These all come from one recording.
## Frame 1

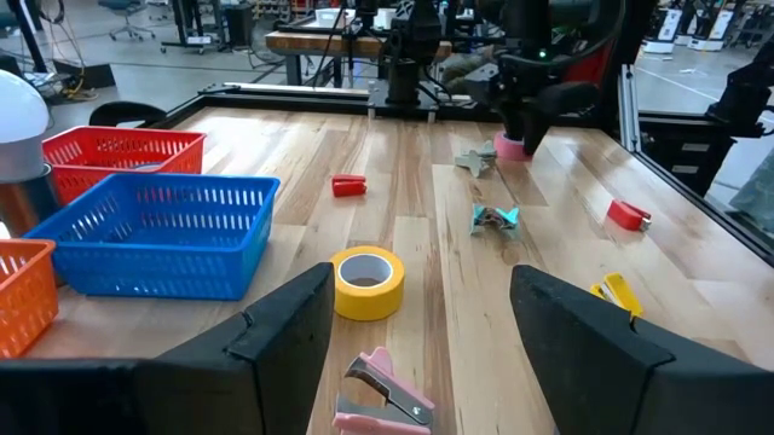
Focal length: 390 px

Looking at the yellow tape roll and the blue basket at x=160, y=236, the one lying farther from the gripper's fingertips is the blue basket.
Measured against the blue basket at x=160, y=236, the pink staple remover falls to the right in the image.
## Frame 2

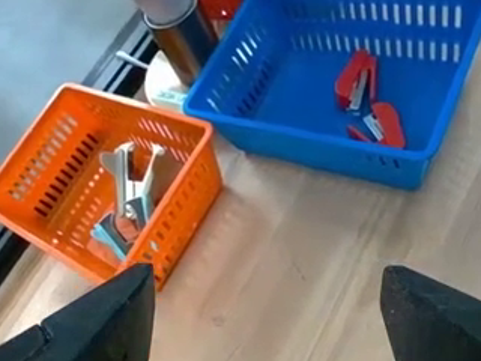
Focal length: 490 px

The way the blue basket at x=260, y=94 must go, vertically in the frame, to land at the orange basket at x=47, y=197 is down.
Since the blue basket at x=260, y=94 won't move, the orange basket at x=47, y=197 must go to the right in the image to meet it.
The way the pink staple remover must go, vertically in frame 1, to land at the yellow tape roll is up.
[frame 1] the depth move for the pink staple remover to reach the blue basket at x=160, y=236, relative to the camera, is farther
